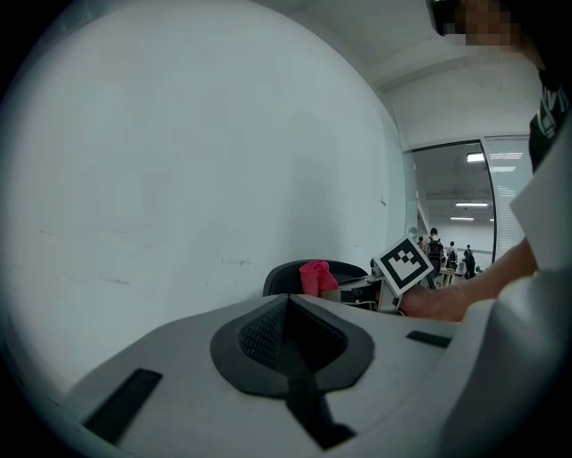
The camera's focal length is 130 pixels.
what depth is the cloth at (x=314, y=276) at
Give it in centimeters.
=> I'd say 23.6 centimeters.
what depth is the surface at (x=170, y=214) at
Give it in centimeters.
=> I'd say 22.2 centimeters.
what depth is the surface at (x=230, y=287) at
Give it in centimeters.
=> I'd say 28.7 centimeters.
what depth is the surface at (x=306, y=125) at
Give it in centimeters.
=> I'd say 39.9 centimeters.
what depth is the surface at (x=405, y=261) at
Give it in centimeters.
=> I'd say 14.9 centimeters.
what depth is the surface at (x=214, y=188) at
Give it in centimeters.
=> I'd say 26.8 centimeters.
